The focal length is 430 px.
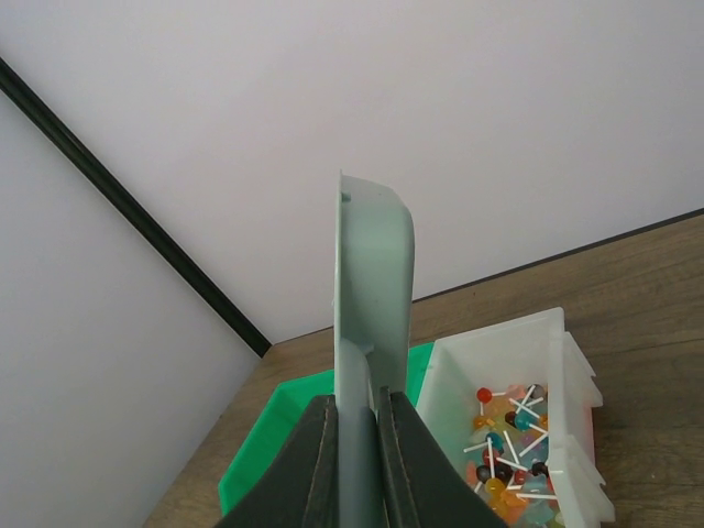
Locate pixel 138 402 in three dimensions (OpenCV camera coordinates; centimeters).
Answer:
(-38.2, 24.9, 76.7)

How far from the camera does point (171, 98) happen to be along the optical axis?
0.671 metres

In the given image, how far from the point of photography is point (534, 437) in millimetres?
340

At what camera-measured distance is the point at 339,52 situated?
0.523 metres

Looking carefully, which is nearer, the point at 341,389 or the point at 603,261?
the point at 341,389

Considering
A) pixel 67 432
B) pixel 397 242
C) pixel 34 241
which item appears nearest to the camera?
pixel 397 242

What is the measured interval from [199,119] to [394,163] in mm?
323

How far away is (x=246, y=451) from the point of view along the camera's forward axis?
19.04 inches

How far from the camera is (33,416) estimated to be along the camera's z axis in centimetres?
65.7

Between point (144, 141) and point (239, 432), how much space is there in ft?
1.734

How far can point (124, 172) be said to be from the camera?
0.822 meters

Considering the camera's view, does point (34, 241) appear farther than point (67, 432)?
Yes

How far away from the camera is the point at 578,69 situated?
43.7 centimetres

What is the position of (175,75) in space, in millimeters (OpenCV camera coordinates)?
(-263, -284, 641)

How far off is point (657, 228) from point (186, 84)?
659 mm

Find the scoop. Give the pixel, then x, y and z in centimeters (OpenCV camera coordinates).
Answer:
(369, 286), at (0.5, 0.6, 11.6)

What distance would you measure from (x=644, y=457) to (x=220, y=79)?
642mm

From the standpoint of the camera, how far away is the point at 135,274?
33.07 inches
